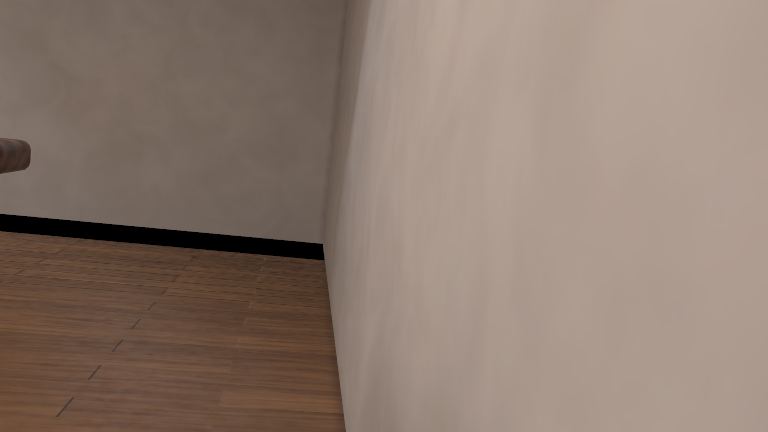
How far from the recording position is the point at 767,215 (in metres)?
0.302

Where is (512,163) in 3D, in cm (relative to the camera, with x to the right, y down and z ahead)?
(13.2, -5.4, 67.8)

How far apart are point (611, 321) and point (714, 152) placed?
0.140 meters

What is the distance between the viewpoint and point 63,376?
2216mm

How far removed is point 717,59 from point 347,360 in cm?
199.0

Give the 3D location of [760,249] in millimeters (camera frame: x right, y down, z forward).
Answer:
(173, 15, 304)

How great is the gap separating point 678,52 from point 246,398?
205.3cm

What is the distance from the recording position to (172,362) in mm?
2448

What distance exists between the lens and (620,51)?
46.3 centimetres

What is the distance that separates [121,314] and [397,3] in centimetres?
192.5

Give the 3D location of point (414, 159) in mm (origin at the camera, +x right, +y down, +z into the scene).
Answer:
(59, -109, 1283)

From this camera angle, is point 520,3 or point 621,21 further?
point 520,3

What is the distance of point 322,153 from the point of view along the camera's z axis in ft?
16.872

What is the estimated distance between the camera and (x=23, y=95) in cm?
483.9

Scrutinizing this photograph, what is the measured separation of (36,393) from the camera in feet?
6.787

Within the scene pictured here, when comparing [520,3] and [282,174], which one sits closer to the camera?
[520,3]

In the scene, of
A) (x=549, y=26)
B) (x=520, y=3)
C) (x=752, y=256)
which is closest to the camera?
(x=752, y=256)

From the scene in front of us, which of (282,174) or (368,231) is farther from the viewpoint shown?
(282,174)

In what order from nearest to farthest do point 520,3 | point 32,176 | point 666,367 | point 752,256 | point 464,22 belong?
point 752,256 → point 666,367 → point 520,3 → point 464,22 → point 32,176

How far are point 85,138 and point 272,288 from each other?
7.396 ft

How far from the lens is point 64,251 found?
3.981m

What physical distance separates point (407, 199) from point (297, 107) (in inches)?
153.63

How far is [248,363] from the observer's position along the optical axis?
99.41 inches
